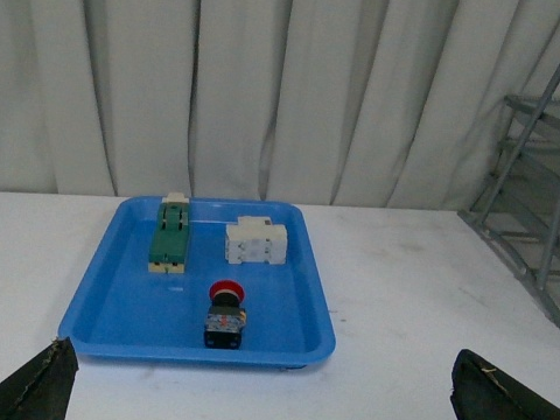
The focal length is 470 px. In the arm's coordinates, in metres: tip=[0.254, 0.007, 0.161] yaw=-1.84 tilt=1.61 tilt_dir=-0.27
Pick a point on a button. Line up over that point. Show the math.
Button: pixel (226, 315)
Where the gripper would land: below the picture
Error right in the picture ≈ 0.011 m
Error up in the picture ≈ 0.298 m
Picture right, in the arm's axes = (cos(yaw), sin(yaw)) = (cos(-1.84), sin(-1.84)) = (-0.266, -0.964)
Picture up, in the arm's axes = (-sin(yaw), cos(yaw)) = (0.964, -0.266)
Move = error right * picture right + error up * picture up = 0.011 * (-0.266, -0.964) + 0.298 * (0.964, -0.266) = (0.284, -0.090) m
New position = tip + move = (0.254, 0.007) + (0.284, -0.090) = (0.538, -0.083) m
Length of the move = sqrt(0.284^2 + (-0.090)^2) = 0.298 m
Lined up before the move (within 0.02 m)? 0.298 >= 0.02, so no
